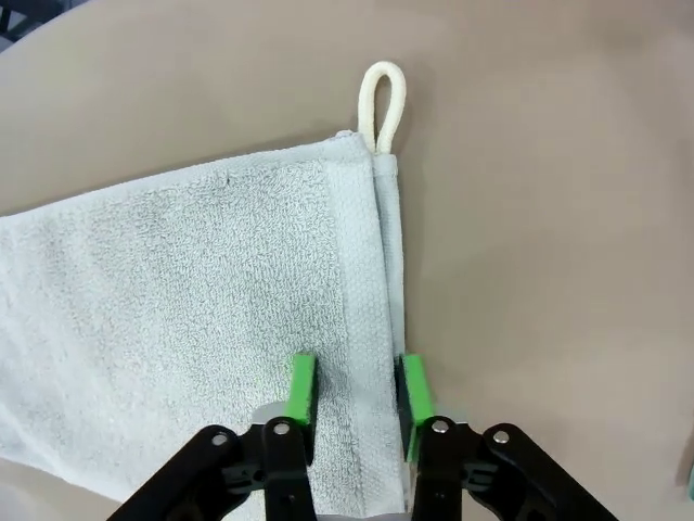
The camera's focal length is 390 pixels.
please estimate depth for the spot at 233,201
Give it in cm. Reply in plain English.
The spot at 233,201 is at a depth of 15.0 cm.
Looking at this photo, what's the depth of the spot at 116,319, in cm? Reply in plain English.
The spot at 116,319 has a depth from the camera of 17.1 cm.
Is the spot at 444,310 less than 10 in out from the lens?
yes
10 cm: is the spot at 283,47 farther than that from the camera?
yes
